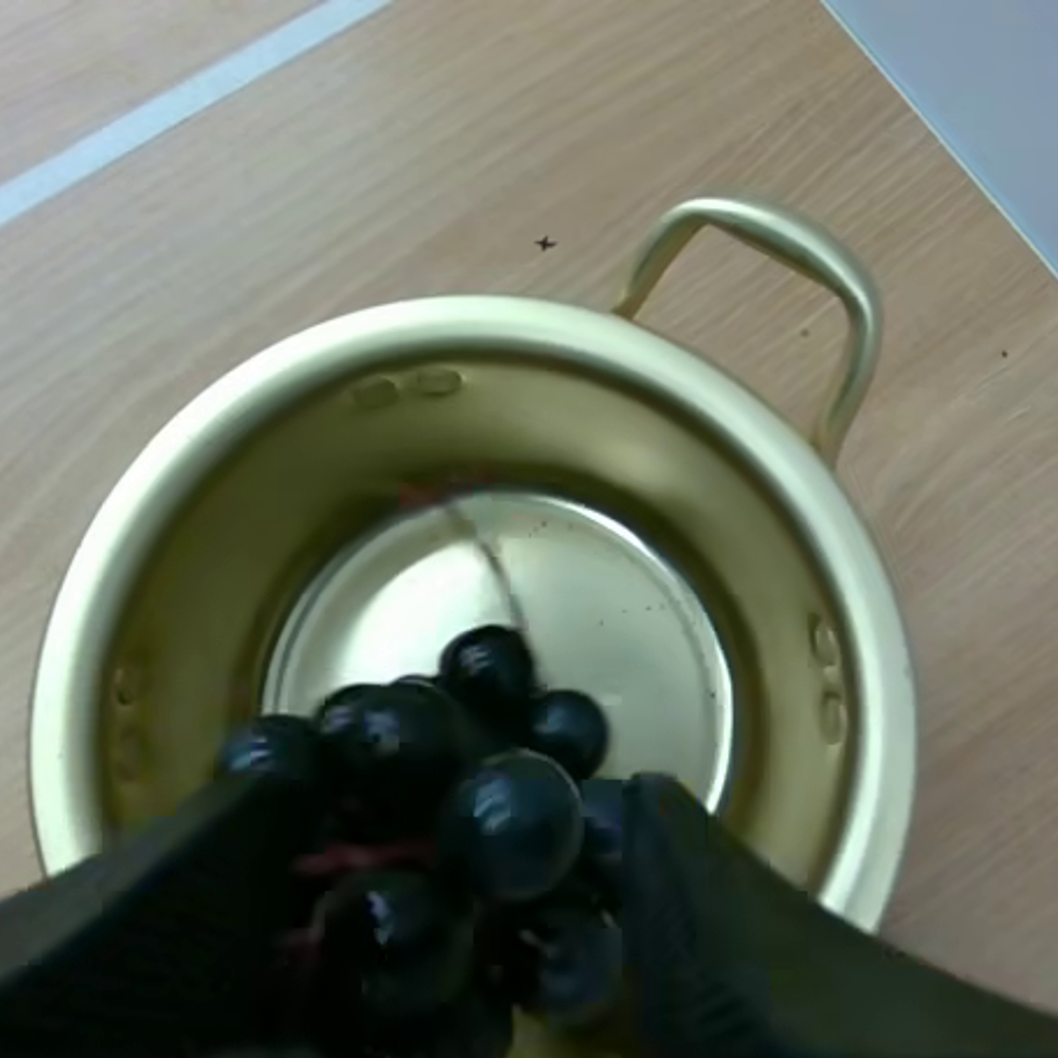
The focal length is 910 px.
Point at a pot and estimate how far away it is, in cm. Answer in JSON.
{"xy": [286, 546], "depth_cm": 22.1}
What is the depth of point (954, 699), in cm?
23.5
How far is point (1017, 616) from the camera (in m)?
0.239
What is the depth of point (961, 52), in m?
0.274
